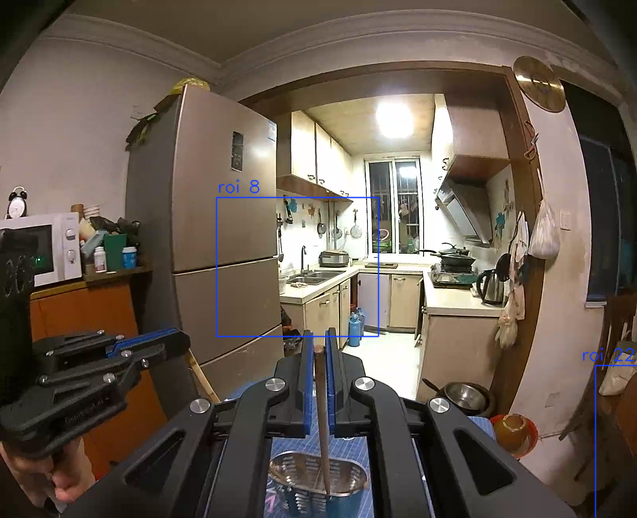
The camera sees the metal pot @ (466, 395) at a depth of 1141 mm.
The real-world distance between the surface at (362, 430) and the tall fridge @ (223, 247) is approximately 904 mm.
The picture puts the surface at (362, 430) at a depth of 67 mm.
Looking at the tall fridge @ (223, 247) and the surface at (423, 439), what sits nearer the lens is the surface at (423, 439).
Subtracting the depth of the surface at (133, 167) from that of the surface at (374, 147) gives 1942 mm.
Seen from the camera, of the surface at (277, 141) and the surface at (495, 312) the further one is the surface at (277, 141).
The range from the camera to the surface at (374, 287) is 2870 mm.
